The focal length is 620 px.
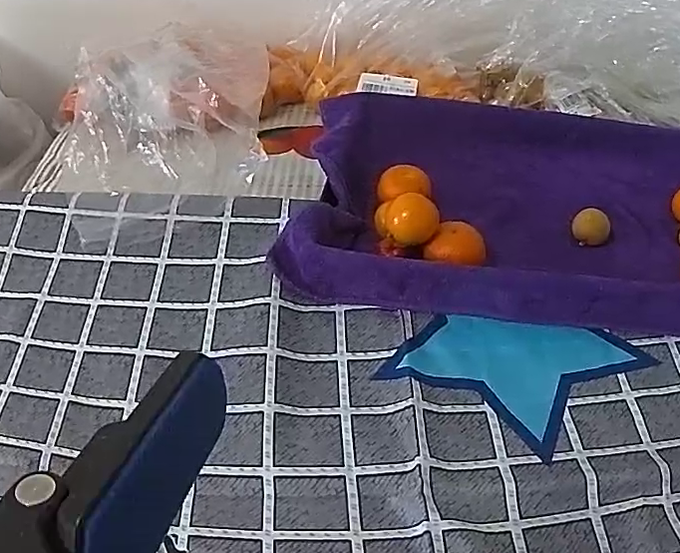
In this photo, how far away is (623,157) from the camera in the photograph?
483 millimetres

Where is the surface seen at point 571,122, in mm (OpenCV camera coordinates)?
(196, -130, 485)

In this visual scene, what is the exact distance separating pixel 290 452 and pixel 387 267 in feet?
0.414

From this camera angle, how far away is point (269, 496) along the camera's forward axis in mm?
299

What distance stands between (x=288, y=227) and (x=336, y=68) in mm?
216

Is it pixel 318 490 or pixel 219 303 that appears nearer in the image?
pixel 318 490

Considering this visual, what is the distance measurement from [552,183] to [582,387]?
7.76 inches

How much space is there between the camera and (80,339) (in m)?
0.372

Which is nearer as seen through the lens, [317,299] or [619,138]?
[317,299]

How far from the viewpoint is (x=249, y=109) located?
1.567ft

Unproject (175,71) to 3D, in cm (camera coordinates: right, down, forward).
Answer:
(-14.5, -16.6, 49.0)

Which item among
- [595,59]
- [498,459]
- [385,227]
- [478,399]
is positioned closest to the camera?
[498,459]

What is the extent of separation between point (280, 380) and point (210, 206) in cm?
16.2

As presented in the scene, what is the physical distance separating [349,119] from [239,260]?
6.04 inches

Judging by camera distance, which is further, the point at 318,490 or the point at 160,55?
the point at 160,55

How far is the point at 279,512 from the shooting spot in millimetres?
292

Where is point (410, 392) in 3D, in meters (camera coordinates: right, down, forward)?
(0.037, 0.065, 0.337)

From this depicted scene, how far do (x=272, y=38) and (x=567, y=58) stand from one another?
0.304 m

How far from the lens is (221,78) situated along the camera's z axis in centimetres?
49.7

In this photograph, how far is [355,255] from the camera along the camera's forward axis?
37.3 cm

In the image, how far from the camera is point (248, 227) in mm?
441

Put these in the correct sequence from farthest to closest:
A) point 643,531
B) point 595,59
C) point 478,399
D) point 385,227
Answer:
point 595,59
point 385,227
point 478,399
point 643,531

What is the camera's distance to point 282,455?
1.032ft
